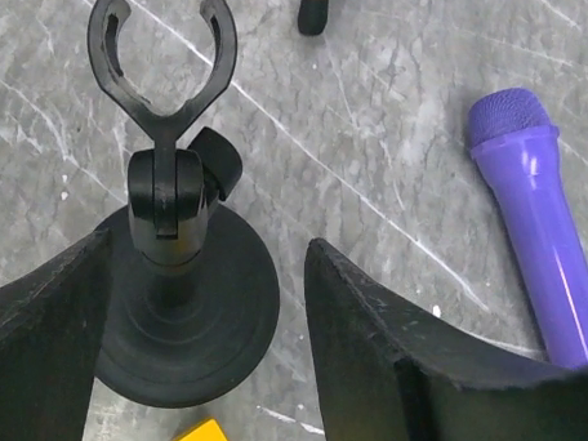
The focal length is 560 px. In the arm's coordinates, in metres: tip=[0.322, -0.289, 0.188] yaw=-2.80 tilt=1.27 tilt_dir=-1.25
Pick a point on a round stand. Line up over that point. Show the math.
Round stand: at (188, 310)
Spot straight below the gripper: (197, 325)
Error right in the image ≈ -0.005 m
Error up in the image ≈ 0.007 m
Image right, in the arm's axes = (cos(yaw), sin(yaw)) = (cos(-2.80), sin(-2.80)) = (-0.942, -0.335)
Image up, in the arm's axes = (-sin(yaw), cos(yaw)) = (0.335, -0.942)
Move = error right × image right + error up × image up = -0.005 × (-0.942, -0.335) + 0.007 × (0.335, -0.942) = (0.007, -0.005) m
Goal = tip + move = (0.322, -0.289) + (0.007, -0.005) = (0.329, -0.294) m
Distance to move = √(0.007² + (-0.005)²) = 0.009 m
Lined up to begin with (within 0.02 m)? 0.009 < 0.02, so yes
